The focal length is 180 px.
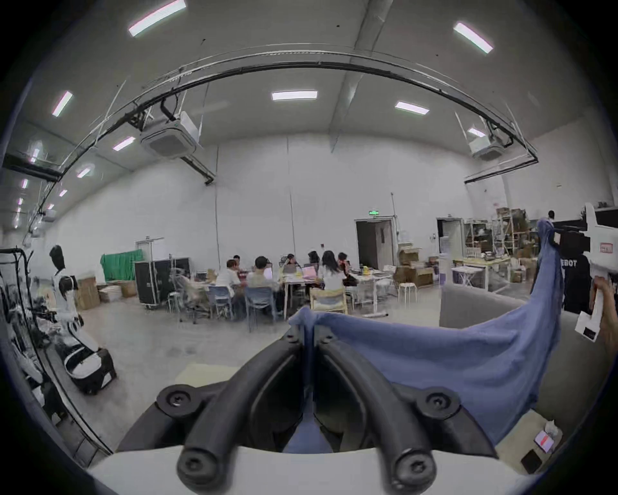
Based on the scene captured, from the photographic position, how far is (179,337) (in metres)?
2.383

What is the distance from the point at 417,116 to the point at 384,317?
6.623 m

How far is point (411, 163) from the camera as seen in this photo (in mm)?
6291

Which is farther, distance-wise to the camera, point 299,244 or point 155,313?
point 299,244

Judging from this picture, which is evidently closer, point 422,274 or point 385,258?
point 422,274

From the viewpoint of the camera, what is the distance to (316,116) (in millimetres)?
5042

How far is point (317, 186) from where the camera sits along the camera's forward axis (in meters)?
5.988

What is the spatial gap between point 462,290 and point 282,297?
2988 mm

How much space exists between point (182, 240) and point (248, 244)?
259.7 centimetres

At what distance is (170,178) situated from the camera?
553.7 centimetres

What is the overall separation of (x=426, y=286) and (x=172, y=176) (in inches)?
383.59

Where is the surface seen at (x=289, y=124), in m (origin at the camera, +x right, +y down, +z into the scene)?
(-0.663, -4.263, 5.376)

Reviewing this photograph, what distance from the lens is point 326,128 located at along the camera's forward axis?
577.0cm

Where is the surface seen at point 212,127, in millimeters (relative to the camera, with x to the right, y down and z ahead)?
(-3212, -4023, 4688)

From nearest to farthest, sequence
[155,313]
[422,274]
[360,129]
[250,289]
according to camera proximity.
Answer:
[250,289] < [155,313] < [422,274] < [360,129]

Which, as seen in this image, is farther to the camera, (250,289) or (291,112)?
(291,112)

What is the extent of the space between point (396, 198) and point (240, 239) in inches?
227.81

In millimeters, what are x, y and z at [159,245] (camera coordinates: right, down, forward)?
(-5783, -112, 5537)

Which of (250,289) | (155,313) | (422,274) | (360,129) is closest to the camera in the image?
(250,289)

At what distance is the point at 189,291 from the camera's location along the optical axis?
3.109m

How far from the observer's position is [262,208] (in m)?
5.846

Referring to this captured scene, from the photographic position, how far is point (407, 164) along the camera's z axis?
6.269 m

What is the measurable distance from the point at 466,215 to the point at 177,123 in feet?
35.156
